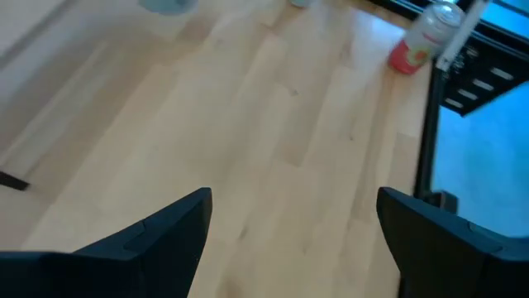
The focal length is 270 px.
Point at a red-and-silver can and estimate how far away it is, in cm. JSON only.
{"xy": [434, 28], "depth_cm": 43.0}
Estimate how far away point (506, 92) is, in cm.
64.3
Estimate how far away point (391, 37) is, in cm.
56.1
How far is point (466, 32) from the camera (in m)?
0.526
